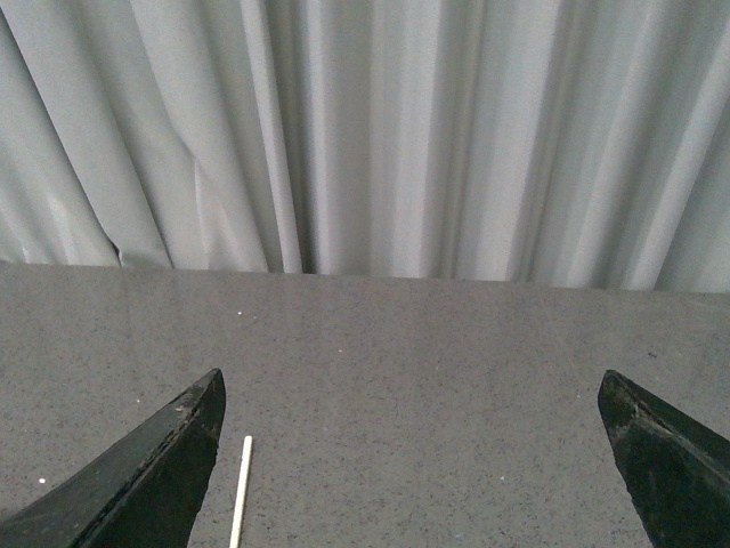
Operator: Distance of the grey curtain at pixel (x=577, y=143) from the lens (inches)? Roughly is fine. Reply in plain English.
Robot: Roughly 24 inches from the viewpoint.
